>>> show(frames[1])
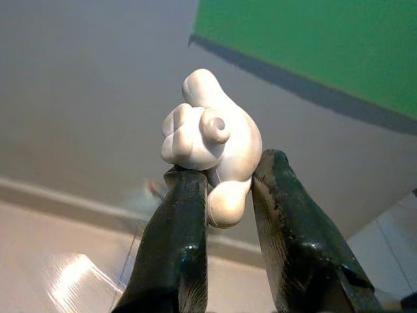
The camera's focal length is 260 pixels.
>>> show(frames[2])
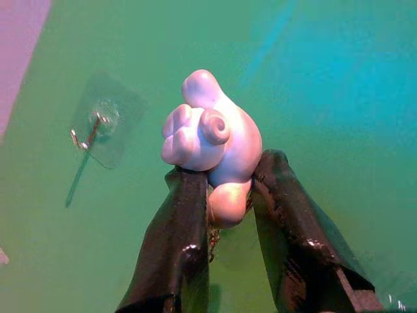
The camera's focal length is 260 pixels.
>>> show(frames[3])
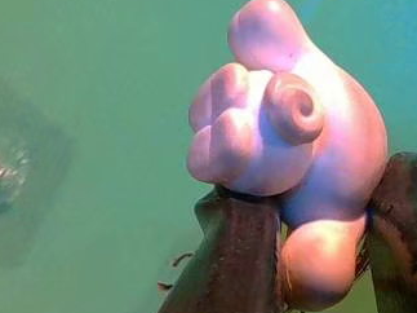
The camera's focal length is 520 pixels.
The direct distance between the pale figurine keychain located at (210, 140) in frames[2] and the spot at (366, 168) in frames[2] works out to 67 mm.
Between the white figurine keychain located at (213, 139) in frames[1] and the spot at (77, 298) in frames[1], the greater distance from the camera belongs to the spot at (77, 298) in frames[1].
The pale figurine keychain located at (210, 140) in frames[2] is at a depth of 81 mm.
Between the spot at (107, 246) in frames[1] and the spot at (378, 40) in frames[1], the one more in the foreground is the spot at (378, 40) in frames[1].
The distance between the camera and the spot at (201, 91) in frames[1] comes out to 96 mm.
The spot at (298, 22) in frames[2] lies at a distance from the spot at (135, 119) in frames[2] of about 96 mm.
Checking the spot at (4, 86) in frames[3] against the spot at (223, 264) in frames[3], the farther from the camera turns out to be the spot at (4, 86) in frames[3].
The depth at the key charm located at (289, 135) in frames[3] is 81 mm.
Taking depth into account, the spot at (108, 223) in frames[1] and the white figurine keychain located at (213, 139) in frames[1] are 823 mm apart.
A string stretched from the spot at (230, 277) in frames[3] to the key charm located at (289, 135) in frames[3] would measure 25 mm.
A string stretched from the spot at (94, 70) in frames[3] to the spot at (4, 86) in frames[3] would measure 36 mm.
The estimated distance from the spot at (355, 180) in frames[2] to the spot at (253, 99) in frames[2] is 55 mm.
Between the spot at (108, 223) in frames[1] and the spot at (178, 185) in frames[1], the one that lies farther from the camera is the spot at (108, 223) in frames[1].
